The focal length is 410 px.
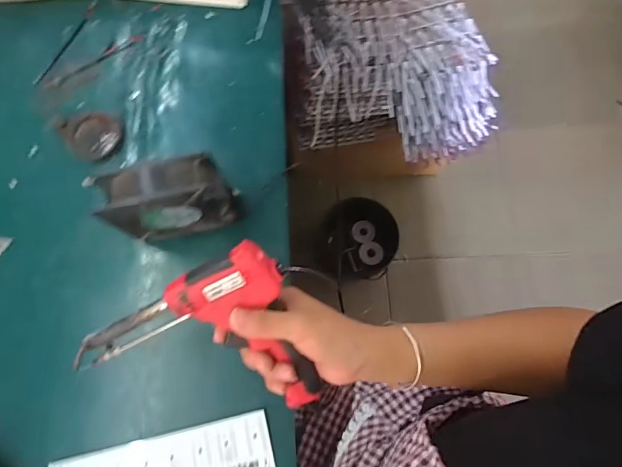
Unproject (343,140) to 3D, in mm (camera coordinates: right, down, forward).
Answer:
(74, -217, 935)

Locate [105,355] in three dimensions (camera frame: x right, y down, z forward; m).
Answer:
(-0.178, 0.106, 0.354)

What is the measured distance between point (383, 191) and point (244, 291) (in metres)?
0.914

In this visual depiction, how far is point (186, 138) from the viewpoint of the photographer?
0.518 metres

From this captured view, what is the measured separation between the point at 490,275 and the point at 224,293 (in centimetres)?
102.9

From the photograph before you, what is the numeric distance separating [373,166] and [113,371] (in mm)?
888

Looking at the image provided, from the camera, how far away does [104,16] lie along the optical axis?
1.833ft

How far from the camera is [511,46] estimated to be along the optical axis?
5.389 feet

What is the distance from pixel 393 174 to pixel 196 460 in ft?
3.001

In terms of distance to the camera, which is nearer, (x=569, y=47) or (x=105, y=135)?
(x=105, y=135)

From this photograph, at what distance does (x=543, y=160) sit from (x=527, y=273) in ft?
2.423

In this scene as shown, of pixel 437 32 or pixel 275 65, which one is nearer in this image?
pixel 275 65

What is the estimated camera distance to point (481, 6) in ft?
5.390

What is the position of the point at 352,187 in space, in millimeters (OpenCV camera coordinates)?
(121, -137, 1193)

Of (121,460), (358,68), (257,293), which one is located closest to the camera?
(257,293)

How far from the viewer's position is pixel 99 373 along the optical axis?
45.8 centimetres

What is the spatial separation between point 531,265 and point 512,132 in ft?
2.632

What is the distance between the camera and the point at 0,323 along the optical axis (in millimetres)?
474

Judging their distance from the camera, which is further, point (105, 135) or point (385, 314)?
point (385, 314)

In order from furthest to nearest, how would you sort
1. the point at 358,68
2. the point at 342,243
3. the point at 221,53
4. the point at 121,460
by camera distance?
the point at 342,243, the point at 358,68, the point at 221,53, the point at 121,460

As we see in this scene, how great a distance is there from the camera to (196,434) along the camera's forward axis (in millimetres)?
428

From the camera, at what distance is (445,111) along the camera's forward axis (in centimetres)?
84.6

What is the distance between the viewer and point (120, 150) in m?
0.519
